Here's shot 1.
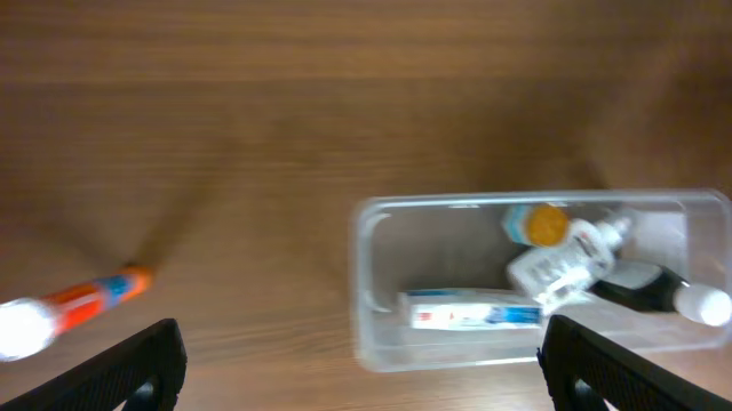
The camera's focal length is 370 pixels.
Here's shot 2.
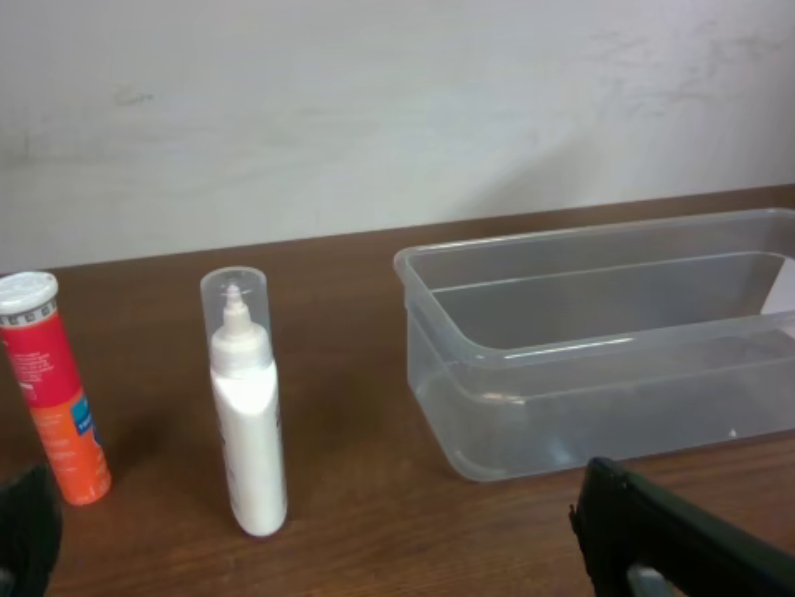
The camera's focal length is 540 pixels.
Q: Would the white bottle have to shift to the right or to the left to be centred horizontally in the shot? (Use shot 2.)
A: Right.
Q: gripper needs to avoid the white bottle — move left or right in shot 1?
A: Left.
